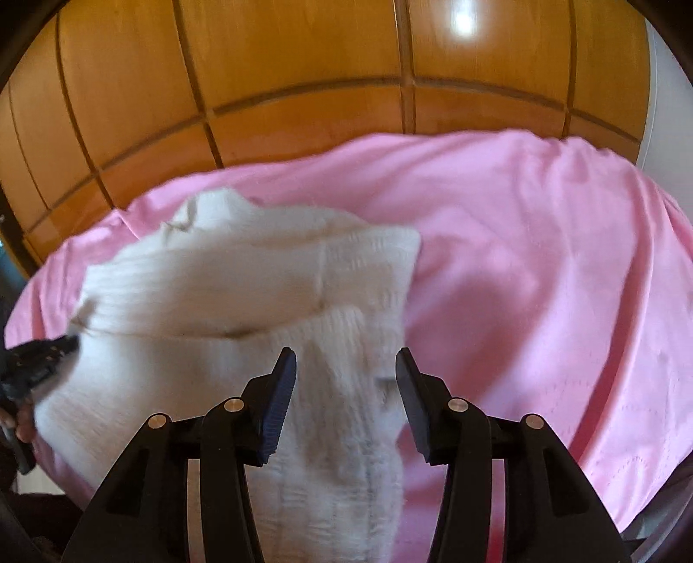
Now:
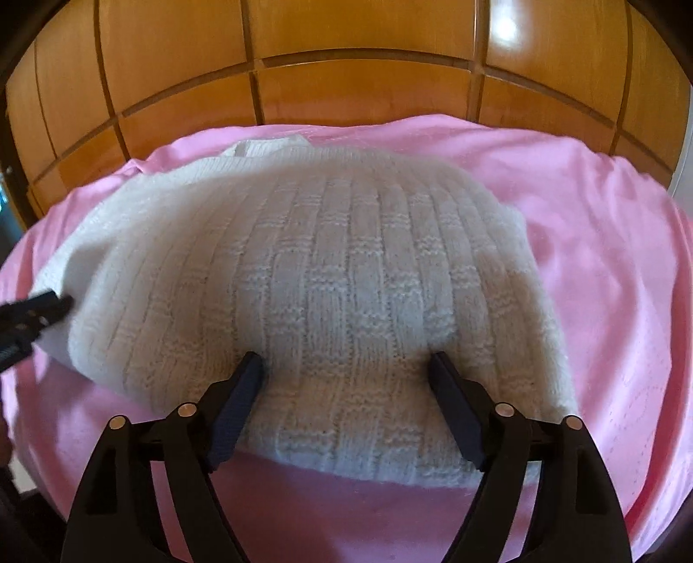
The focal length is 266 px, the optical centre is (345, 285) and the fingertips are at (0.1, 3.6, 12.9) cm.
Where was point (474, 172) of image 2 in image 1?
[391, 194]
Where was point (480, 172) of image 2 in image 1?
[397, 192]
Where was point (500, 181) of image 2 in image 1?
[416, 198]
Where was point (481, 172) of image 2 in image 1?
[399, 192]
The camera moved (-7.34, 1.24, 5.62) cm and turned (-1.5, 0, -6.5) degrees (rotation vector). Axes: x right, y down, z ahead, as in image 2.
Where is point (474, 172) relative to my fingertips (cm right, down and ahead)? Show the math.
In image 1: (391, 194)
Lens distortion: too large to triangulate
Estimated depth ≈ 25.0 cm
Right of the camera ≈ 14.3 cm
Down from the camera ≈ -12.6 cm
Offset = (right, down, depth) - fingertips = (14.3, -12.6, 25.0) - (0.1, 3.6, 12.9) = (14.2, -16.2, 12.1) cm
Is that point where the fingertips would close? no
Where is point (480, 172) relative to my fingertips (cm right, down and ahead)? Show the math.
In image 1: (397, 192)
Lens distortion: too large to triangulate
Estimated depth ≈ 24.9 cm
Right of the camera ≈ 15.0 cm
Down from the camera ≈ -12.6 cm
Offset = (right, down, depth) - fingertips = (15.0, -12.6, 24.9) - (0.1, 3.6, 12.9) = (14.9, -16.2, 12.0) cm
Is that point where the fingertips would close? no
